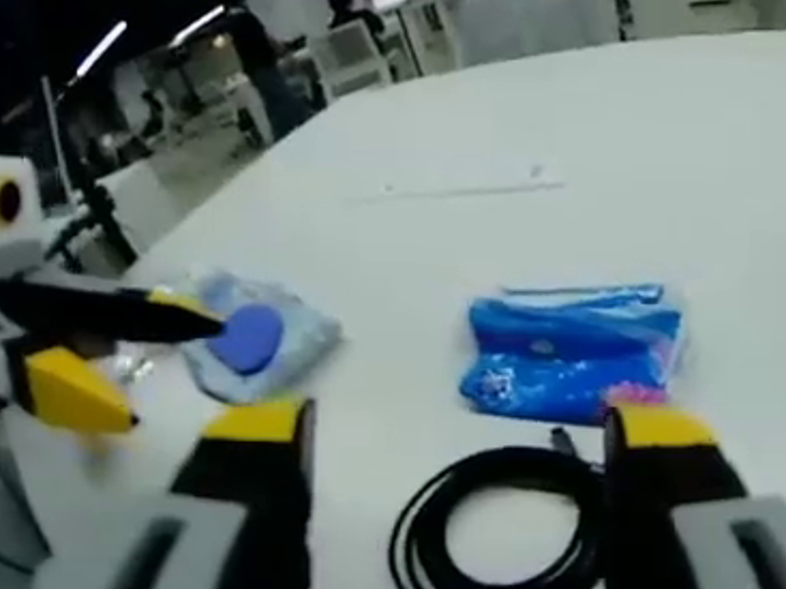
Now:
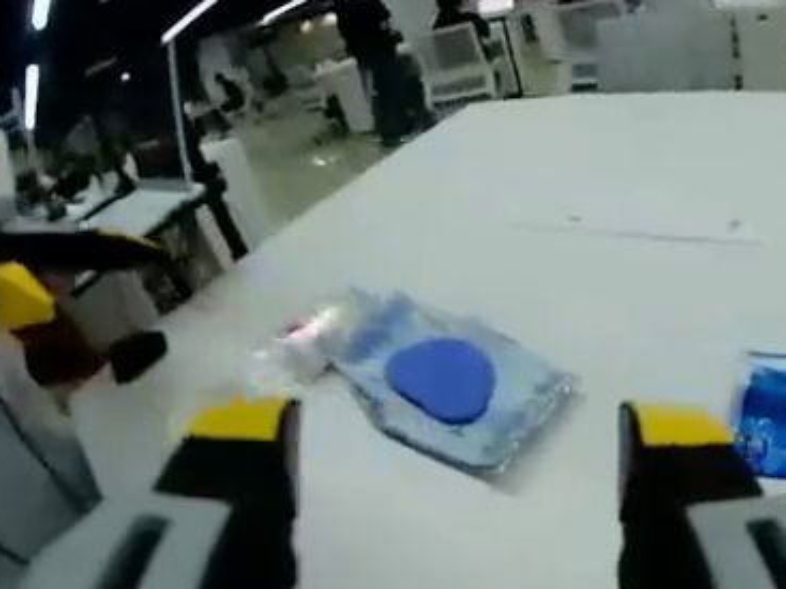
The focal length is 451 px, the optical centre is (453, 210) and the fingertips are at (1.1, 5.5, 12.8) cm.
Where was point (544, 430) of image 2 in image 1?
[308, 372]
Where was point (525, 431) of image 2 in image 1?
[288, 373]
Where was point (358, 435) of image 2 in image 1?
[184, 395]
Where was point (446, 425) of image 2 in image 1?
[240, 376]
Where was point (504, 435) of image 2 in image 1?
[272, 378]
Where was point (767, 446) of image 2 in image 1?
[507, 384]
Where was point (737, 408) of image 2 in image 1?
[469, 344]
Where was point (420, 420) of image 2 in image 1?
[224, 375]
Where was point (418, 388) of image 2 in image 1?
[226, 349]
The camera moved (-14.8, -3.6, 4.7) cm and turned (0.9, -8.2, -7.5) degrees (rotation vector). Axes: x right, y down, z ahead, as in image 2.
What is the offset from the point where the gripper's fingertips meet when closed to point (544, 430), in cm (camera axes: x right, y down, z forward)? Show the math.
Match in image 1: (308, 372)
Lens distortion: too large to triangulate
Depth ≈ 29.7 cm
Right of the camera ≈ 6.7 cm
Down from the camera ≈ 16.2 cm
From the fingertips = (right, down, depth) - fingertips = (6.7, 16.2, 29.7) - (1.1, 5.5, 12.8) = (5.6, 10.7, 16.9) cm
Between the fingers? no
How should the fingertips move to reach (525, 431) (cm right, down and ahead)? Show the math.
Match in image 1: (288, 373)
Lens distortion: too large to triangulate
Depth ≈ 29.0 cm
Right of the camera ≈ 5.1 cm
Down from the camera ≈ 15.8 cm
From the fingertips = (right, down, depth) - fingertips = (5.1, 15.8, 29.0) - (1.1, 5.5, 12.8) = (4.0, 10.3, 16.2) cm
Between the fingers? no
